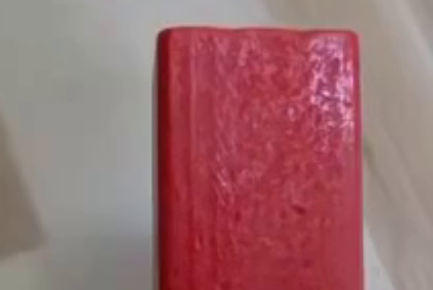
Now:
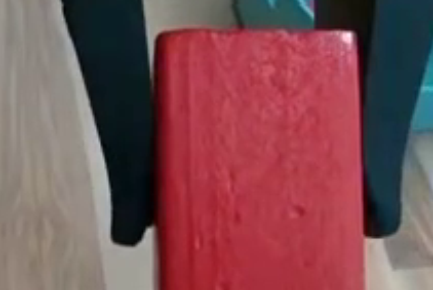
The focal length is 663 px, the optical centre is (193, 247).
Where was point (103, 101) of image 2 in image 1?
moved
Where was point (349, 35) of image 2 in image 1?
moved
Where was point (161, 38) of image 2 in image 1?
moved
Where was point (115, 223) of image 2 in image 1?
moved
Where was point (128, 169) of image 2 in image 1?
moved
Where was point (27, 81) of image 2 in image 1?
out of view
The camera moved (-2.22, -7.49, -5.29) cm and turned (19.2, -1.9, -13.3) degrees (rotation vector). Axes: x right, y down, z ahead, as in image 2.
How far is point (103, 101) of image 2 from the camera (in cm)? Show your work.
In image 1: it moved, so can't triangulate
Depth ≈ 9.3 cm
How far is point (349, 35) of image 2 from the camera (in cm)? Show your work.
In image 1: it moved, so can't triangulate
Depth ≈ 9.2 cm
